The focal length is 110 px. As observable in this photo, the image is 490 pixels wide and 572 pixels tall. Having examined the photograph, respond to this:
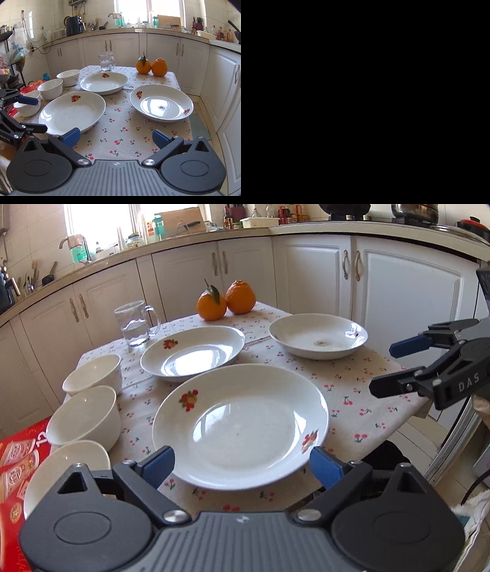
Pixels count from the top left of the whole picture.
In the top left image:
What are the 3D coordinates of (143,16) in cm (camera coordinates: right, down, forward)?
(40.9, -132.7, 130.8)

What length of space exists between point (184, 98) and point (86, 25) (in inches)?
75.29

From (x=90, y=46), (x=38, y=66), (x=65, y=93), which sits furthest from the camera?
(x=38, y=66)

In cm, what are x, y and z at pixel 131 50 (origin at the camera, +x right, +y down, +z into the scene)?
(16.8, -60.8, 118.3)

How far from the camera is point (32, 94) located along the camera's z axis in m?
0.323

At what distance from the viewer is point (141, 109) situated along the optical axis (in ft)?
0.947

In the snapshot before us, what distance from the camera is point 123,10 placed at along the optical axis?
134.2cm

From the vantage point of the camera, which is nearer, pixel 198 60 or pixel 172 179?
pixel 172 179

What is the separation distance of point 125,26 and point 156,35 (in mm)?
693

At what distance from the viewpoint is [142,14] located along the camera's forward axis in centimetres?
129.0

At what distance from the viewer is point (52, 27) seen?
1.482 metres

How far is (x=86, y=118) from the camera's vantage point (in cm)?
27.3

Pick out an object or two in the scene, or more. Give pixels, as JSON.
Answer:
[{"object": "glass mug", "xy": [106, 61]}]

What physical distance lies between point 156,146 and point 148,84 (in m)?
0.300

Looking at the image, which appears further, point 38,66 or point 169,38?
point 38,66

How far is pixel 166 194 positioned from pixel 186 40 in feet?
4.349

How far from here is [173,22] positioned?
1.118 meters

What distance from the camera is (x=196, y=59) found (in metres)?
0.946
